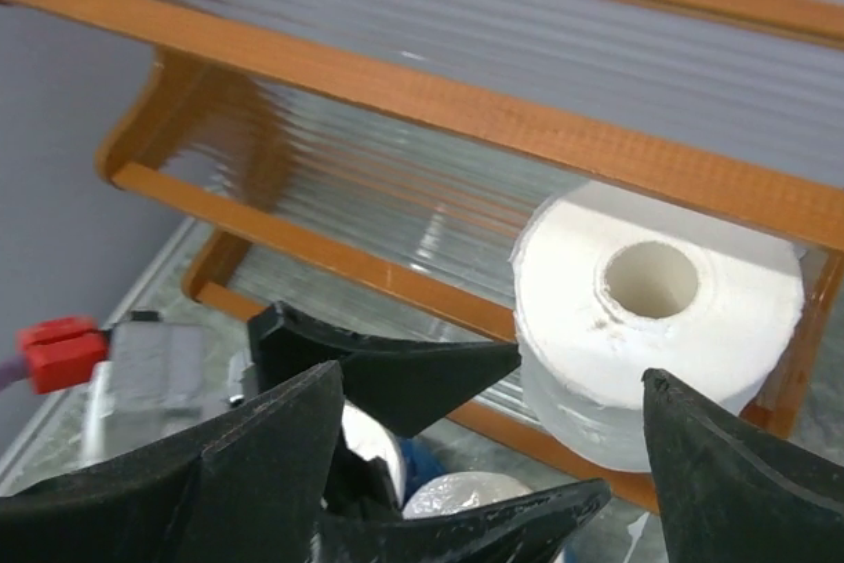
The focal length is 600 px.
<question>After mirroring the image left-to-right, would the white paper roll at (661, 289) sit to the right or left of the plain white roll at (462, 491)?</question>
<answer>left</answer>
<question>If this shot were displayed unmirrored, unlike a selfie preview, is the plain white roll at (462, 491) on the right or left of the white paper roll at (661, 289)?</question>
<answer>left</answer>
